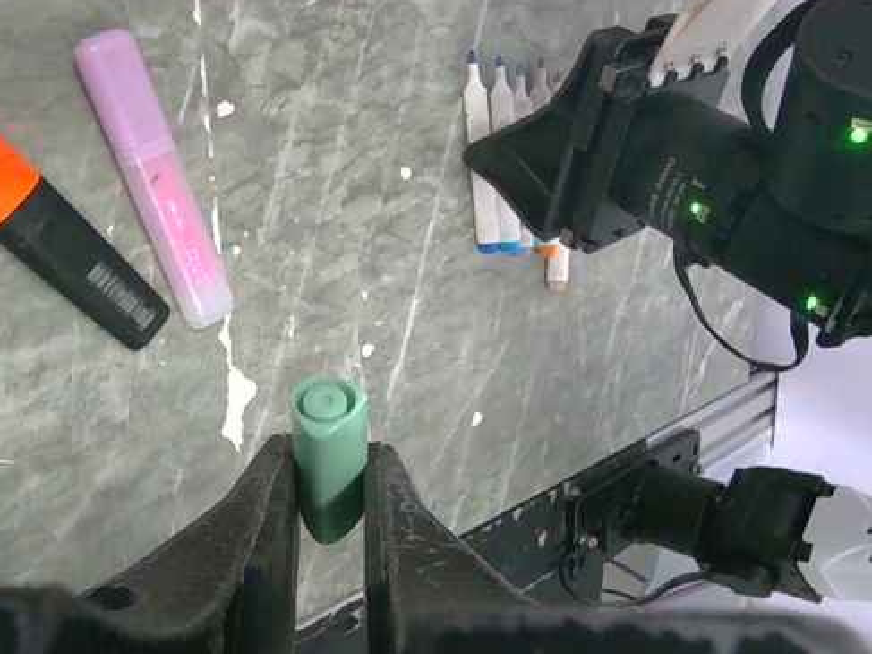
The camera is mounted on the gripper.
Determine the physical width of the green cap at pixel 326,400. (Unit: m)
Answer:
Approx. 0.011 m.
Let me know the depth of the pink highlighter at pixel 111,67. (Unit: m)
Answer:
Approx. 0.275 m.
From where this photo was taken, how far away is the green cap at pixel 326,400 in m?
Answer:
Approx. 0.119 m.
